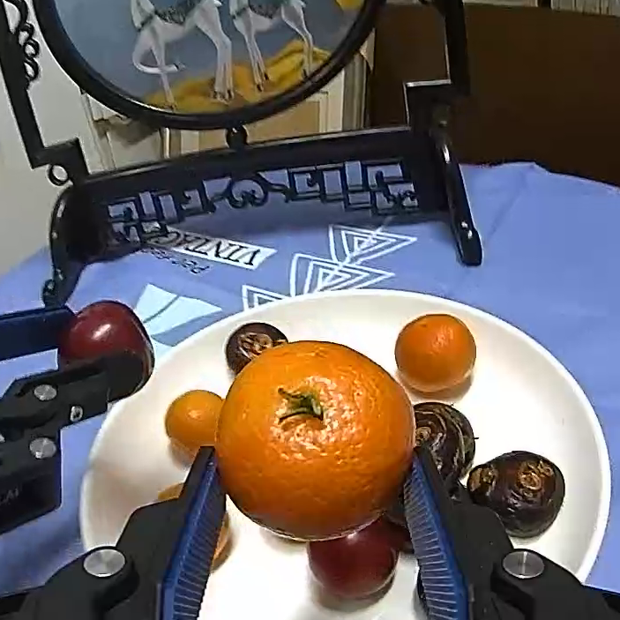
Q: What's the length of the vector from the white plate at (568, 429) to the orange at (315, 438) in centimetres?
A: 19.6 centimetres
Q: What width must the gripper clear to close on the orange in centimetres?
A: 4.1 centimetres
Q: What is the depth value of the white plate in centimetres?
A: 24.8 centimetres
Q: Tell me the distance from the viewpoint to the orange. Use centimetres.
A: 10.1 centimetres
